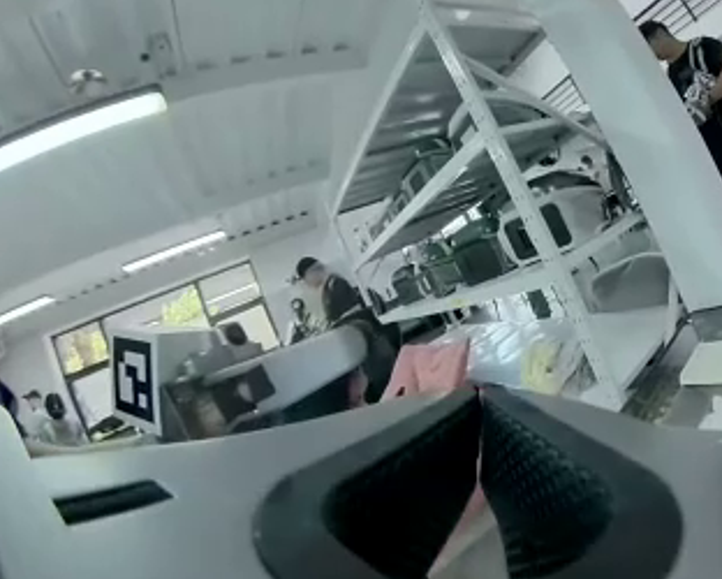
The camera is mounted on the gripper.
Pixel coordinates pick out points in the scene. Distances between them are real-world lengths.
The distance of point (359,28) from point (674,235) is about 2.24 meters.
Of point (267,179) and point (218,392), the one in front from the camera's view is point (218,392).
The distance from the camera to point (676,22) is 2.81 meters.
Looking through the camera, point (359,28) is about 1.97 meters away.
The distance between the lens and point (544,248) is 0.79 meters.
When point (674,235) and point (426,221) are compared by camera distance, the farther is point (426,221).
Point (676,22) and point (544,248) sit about 6.13 meters from each other.
